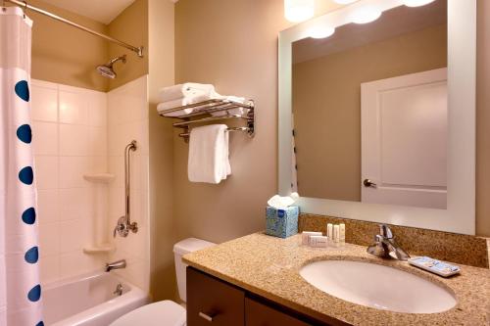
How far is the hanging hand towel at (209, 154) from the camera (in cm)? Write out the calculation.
Endpoints: (209, 125), (209, 183)
Actual size ≈ 31.9 cm
Size in pixels = 183 - 125 = 58 px
Focal length ≈ 260 px
Depth = focal length * actual size / size in pixels = 260 * 31.9 / 58 = 143.0 cm
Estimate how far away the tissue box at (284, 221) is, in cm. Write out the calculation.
Endpoints: (265, 221), (298, 221)
Actual size ≈ 14.2 cm
Size in pixels = 298 - 265 = 33 px
Depth = focal length * actual size / size in pixels = 260 * 14.2 / 33 = 111.9 cm
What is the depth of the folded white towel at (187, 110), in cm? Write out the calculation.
Endpoints: (157, 109), (209, 98)
Actual size ≈ 28.9 cm
Size in pixels = sqrt((209 - 157)^2 + (109 - 98)^2) = 53 px
Depth = focal length * actual size / size in pixels = 260 * 28.9 / 53 = 141.8 cm
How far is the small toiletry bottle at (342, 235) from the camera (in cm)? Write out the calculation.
Endpoints: (342, 223), (342, 245)
Actual size ≈ 8.9 cm
Size in pixels = 245 - 223 = 22 px
Depth = focal length * actual size / size in pixels = 260 * 8.9 / 22 = 105.2 cm
